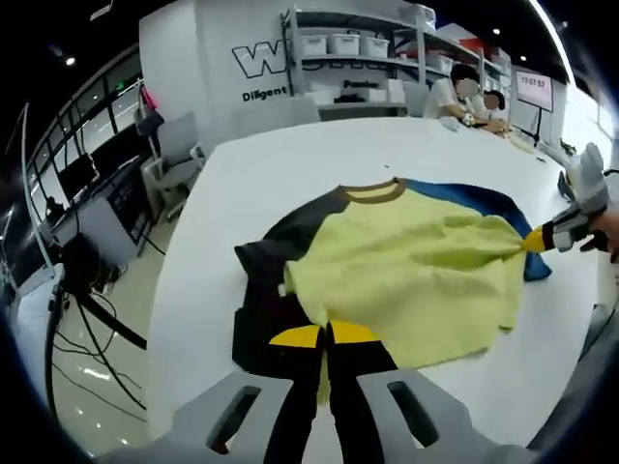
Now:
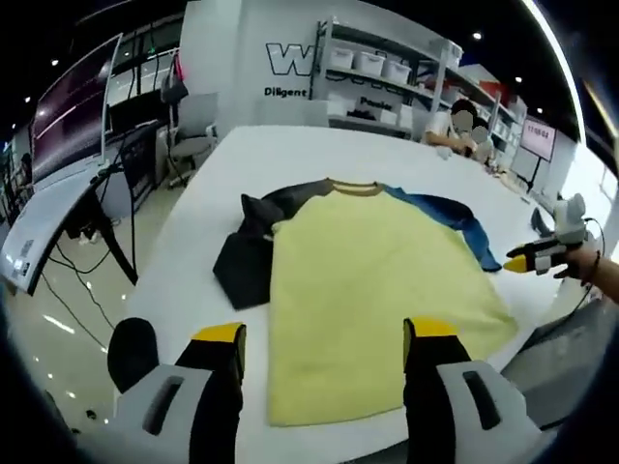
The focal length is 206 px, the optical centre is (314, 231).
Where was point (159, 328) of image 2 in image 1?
out of view
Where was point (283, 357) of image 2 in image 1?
out of view
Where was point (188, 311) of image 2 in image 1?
out of view
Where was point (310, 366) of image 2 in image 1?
out of view
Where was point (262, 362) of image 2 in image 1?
out of view
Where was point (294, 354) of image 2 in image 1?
out of view
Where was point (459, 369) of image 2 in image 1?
on the gripper
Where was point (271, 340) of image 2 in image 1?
out of view
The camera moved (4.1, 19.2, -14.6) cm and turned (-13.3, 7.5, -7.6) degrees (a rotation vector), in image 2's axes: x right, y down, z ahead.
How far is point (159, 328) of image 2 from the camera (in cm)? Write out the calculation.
In image 1: out of view, so can't triangulate
Depth by eye ≈ 16.2 cm
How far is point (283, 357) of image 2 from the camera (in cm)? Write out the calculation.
In image 1: out of view, so can't triangulate
Depth by eye ≈ 16.4 cm
